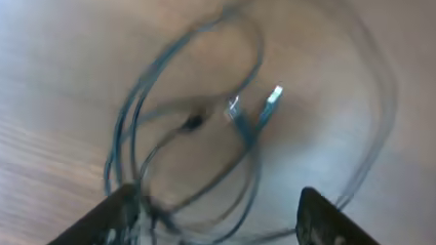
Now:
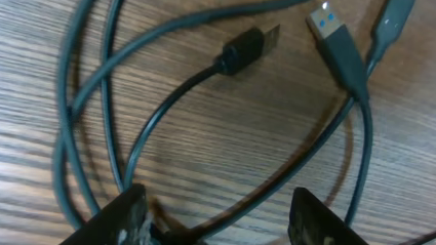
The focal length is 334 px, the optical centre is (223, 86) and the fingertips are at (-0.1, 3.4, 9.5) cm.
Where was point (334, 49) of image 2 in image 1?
[238, 122]
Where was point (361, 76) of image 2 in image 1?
[253, 136]
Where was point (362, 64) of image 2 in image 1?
[253, 130]
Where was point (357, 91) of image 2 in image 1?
[251, 143]
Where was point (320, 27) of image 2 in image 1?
[233, 111]
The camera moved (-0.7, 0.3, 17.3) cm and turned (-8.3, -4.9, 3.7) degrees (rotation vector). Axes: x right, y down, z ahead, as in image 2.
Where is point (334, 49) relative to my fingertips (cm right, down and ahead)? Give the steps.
Same point in image 1: (238, 122)
Lens distortion: small
Without the rotation = (238, 122) rotated by (8.3, 4.9, -3.7) degrees = (267, 72)
Parallax in x = 267 - 334 = -67 px
Pixels from centre = 267 - 223 = 44 px
Depth = (focal length · move right - pixels from centre · move ahead) / parallax = (334 · (-0.7) - 44 · 17.3) / (-67) = (-233.8 - 761.2) / (-67) = -995 / (-67) = 14.9 cm
Right of the camera = (x - centre x) · depth / focal length = (334 - 223) · 14.9 / 334 = 5.0 cm
Down from the camera = (y - centre y) · depth / focal length = (49 - 86) · 14.9 / 334 = -1.7 cm
Offset = (right, down, depth) - fingertips = (5.0, -1.7, 14.9) - (-0.1, 3.4, 9.5) = (5.1, -5.1, 5.4) cm
Between the fingers? no
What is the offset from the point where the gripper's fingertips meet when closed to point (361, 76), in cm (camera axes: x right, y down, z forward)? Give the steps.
Same point in image 1: (253, 136)
Lens distortion: small
Without the rotation = (253, 136) rotated by (8.3, 4.9, -3.7) degrees = (283, 85)
Parallax in x = 283 - 361 = -78 px
Pixels from centre = 283 - 223 = 60 px
Depth = (focal length · move right - pixels from centre · move ahead) / parallax = (334 · (-0.7) - 60 · 17.3) / (-78) = (-233.8 - 1038) / (-78) = -1271.8 / (-78) = 16.3 cm
Right of the camera = (x - centre x) · depth / focal length = (361 - 223) · 16.3 / 334 = 6.7 cm
Down from the camera = (y - centre y) · depth / focal length = (76 - 86) · 16.3 / 334 = -0.5 cm
Offset = (right, down, depth) - fingertips = (6.7, -0.5, 16.3) - (-0.1, 3.4, 9.5) = (6.8, -3.9, 6.8) cm
Between the fingers? no
